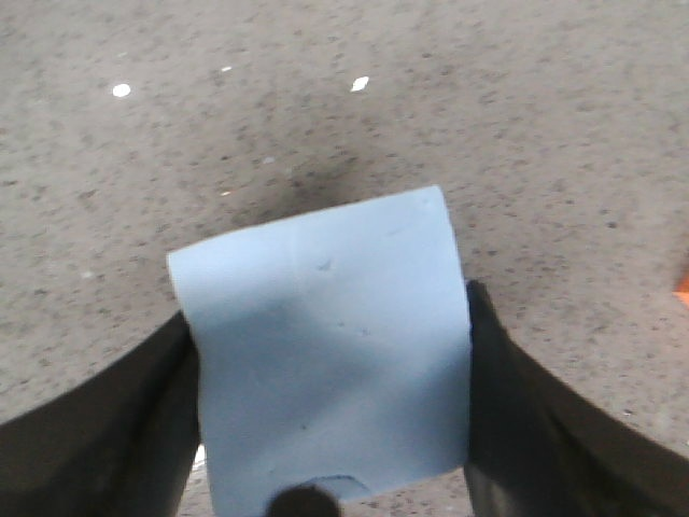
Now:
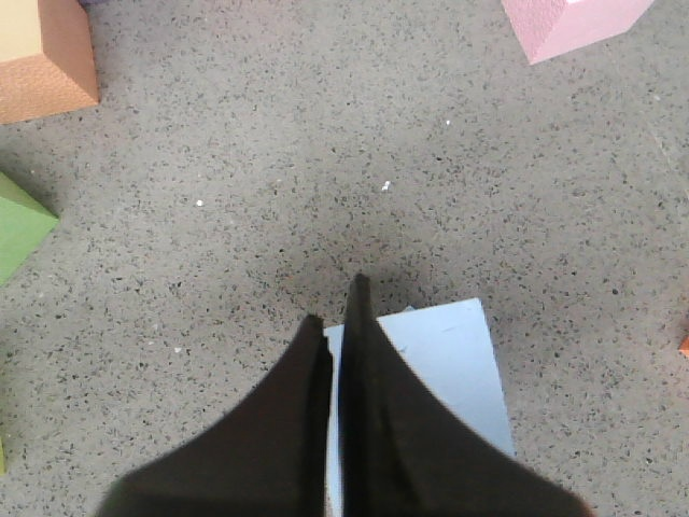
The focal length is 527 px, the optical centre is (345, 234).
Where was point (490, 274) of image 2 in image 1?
[474, 199]
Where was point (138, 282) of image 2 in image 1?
[38, 188]
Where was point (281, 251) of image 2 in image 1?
[224, 159]
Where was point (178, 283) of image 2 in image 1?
[89, 192]
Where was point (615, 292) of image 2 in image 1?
[613, 226]
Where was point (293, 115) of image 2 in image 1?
out of view
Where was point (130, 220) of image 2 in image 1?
[29, 107]
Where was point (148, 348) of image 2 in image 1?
[48, 271]
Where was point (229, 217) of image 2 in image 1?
[159, 111]
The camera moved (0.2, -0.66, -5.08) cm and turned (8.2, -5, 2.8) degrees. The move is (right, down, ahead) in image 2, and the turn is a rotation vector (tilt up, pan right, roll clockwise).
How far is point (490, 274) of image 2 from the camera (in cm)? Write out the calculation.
In image 1: (474, 199)
Lens distortion: small
Corrected for the turn = (474, 199) rotated by (-8.2, 5, -2.8) degrees = (524, 267)
Disparity in x = 524 − 490 = 34 px
Pixels from centre = 524 − 345 = 179 px
Depth = (focal length × move right − pixels from centre × move ahead) / disparity = (527 × 0.2 − 179 × (-5.08)) / 34 = (105.4 − (-909.32)) / 34 = 1014.72 / 34 = 29.8 cm
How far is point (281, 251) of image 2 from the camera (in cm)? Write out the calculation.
In image 1: (224, 159)
Lens distortion: small
Corrected for the turn = (224, 159) rotated by (-8.2, 5, -2.8) degrees = (271, 240)
Disparity in y = 240 − 251 = -11 px
Pixels from centre = 240 − 234 = 6 px
Depth = (focal length × move down − pixels from centre × move ahead) / disparity = (527 × (-0.66) − 6 × (-5.08)) / (-11) = (-347.82 − (-30.48)) / (-11) = -317.34 / (-11) = 28.8 cm
